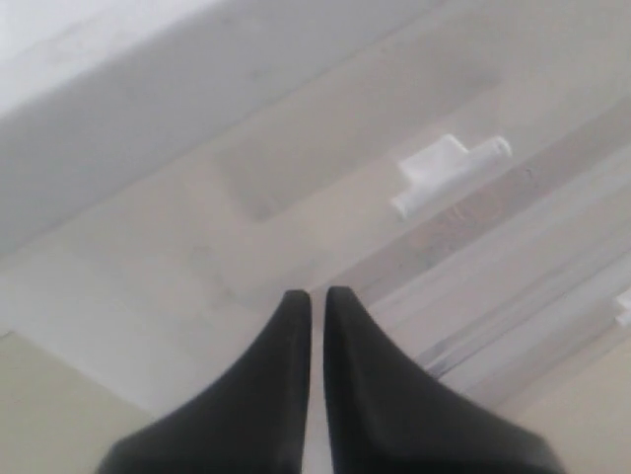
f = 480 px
**Question:** Estimate the camera's range to pixel <247, 395>. Report lengths in meters. Just the number.
**Answer:** 0.072

**Question:** What is the direct line distance between pixel <465, 427> and pixel <521, 405> (meters)? Just the number.
**Answer:** 0.221

**Question:** please estimate depth for pixel <475, 433>
Report lengths in meters. Just the number.
**Answer:** 0.061

**Question:** i need the depth for pixel <23, 353>
Report lengths in meters. Just the number.
**Answer:** 0.383

